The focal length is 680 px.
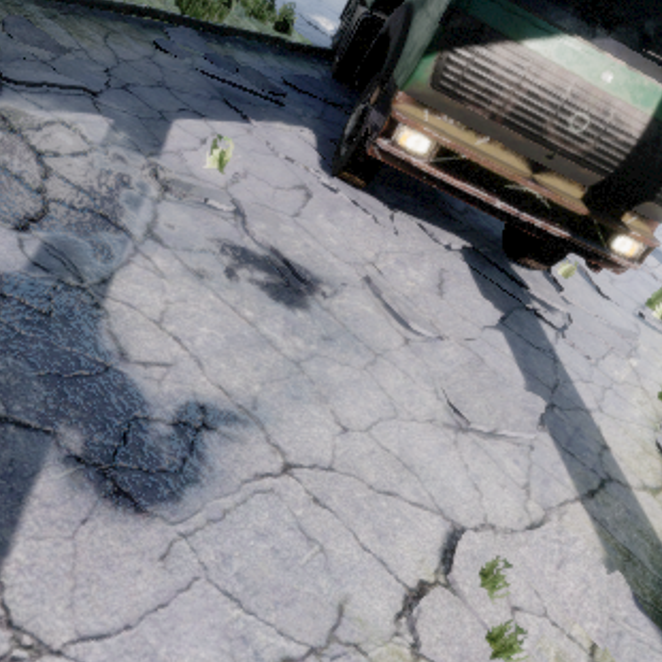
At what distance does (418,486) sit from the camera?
4.22 meters

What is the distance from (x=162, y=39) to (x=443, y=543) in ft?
23.6

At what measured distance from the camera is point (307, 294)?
534 cm

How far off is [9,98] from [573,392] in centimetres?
550

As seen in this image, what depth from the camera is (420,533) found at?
12.9 ft

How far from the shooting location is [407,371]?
5166mm

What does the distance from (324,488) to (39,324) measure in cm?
181

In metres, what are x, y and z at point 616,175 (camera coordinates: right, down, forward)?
(2.53, -1.40, 6.00)

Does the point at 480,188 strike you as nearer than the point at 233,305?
No

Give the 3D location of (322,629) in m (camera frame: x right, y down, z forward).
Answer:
(-0.04, 1.31, 3.16)

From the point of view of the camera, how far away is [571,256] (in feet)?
30.2

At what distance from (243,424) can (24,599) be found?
4.94 ft

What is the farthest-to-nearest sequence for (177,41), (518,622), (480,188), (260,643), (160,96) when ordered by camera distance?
(177,41) → (160,96) → (480,188) → (518,622) → (260,643)

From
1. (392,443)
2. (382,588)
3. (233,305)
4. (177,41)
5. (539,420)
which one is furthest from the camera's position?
(177,41)

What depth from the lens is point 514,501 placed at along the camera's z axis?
4.56 meters

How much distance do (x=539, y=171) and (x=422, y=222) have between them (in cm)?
181

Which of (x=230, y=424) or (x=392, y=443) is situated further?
(x=392, y=443)

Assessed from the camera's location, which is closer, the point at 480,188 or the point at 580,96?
the point at 580,96

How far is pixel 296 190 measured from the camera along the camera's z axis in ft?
22.4

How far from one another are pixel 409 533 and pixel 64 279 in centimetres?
251

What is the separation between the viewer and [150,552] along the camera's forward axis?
9.94 feet

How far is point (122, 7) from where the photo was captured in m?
8.60

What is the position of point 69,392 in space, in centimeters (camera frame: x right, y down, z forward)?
(-133, 30, 347)
